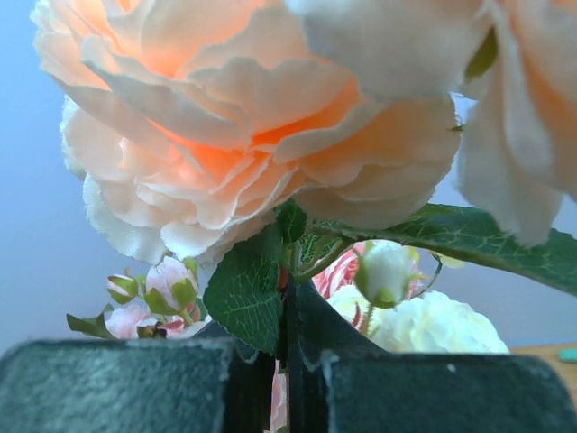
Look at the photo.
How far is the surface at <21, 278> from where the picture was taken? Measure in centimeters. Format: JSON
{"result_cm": 37.0}

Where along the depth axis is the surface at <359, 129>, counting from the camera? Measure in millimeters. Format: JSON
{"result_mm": 68}

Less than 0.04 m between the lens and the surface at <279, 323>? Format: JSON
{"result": false}

